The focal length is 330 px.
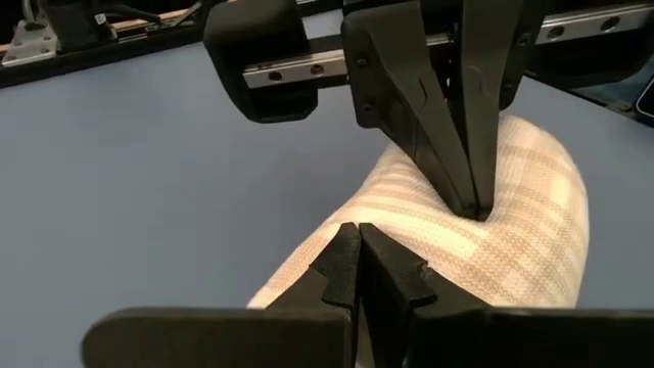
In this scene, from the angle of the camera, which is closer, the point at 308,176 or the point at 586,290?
the point at 586,290

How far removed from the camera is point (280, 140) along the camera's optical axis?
25.8 centimetres

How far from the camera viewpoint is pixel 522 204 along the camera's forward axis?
0.105 m

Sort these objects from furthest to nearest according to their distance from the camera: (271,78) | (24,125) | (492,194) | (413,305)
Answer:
(24,125) > (271,78) > (492,194) > (413,305)

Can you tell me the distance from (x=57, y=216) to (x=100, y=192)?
0.089 feet

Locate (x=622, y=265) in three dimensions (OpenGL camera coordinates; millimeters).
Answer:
(149, -39, -166)

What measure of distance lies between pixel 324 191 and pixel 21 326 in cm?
16.7

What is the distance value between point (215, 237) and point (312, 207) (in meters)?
0.060

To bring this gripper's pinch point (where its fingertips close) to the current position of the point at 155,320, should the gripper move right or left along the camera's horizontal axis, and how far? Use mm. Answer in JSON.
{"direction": "left", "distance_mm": 28}

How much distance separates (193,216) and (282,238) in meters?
0.061

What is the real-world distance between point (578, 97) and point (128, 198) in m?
0.363

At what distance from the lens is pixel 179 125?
0.283m

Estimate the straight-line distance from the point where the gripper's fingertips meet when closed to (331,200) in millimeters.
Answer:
99

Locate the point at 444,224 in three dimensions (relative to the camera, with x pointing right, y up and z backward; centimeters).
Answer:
(3.5, -1.1, -10.1)

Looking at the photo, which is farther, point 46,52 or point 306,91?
point 46,52

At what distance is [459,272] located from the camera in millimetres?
90

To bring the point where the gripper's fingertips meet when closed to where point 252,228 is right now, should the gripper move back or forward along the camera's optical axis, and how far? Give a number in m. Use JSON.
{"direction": "forward", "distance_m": 0.085}

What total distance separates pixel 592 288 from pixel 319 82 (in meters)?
0.164

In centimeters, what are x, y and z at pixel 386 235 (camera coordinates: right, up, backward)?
(1.6, -1.4, -9.5)

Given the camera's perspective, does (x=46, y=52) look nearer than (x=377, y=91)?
No

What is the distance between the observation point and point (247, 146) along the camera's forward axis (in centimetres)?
25.5

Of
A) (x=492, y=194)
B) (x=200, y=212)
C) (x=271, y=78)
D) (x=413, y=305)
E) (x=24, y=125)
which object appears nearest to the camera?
(x=413, y=305)

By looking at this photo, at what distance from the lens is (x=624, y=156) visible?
0.736 ft

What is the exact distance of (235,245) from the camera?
18.6 centimetres

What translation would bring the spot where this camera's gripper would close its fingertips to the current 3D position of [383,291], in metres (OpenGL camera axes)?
(0.003, -0.005, 0.032)

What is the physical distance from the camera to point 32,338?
152 millimetres

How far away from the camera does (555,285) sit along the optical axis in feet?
0.310
